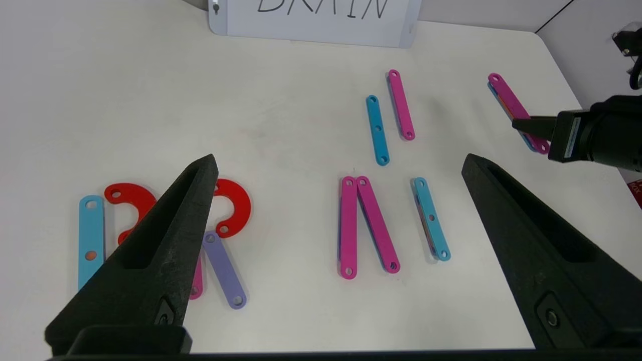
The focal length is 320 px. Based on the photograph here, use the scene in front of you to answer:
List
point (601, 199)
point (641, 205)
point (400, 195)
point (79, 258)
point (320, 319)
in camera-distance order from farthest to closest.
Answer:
1. point (641, 205)
2. point (601, 199)
3. point (400, 195)
4. point (320, 319)
5. point (79, 258)

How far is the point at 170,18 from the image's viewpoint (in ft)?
1.462

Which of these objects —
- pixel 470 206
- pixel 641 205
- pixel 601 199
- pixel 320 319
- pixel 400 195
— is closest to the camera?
pixel 320 319

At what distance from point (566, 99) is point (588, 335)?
80.7cm

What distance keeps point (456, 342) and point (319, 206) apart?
0.236 m

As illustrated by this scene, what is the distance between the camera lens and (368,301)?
1.244 ft

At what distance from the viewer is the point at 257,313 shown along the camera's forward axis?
0.336 metres

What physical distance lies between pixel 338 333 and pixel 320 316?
0.027 metres

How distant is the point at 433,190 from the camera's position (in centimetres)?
47.3

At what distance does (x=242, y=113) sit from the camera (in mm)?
423

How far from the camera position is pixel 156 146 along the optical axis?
37.0 centimetres

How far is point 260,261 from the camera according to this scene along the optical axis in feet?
1.174

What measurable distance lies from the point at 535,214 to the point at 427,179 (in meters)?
0.400

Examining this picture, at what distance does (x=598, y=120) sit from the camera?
0.344m

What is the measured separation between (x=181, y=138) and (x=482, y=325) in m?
0.444

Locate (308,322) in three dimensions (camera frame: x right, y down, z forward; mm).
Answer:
(-11, 156, 349)

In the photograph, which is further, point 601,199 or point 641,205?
point 641,205

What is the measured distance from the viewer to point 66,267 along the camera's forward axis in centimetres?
29.9

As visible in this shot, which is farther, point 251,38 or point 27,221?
point 251,38

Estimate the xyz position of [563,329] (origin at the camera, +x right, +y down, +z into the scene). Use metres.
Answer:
(0.056, 0.035, 0.073)

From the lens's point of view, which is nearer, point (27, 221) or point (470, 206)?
point (27, 221)

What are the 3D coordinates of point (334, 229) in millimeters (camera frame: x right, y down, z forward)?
(20, 64, 400)

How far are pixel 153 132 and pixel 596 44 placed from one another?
2.850 ft
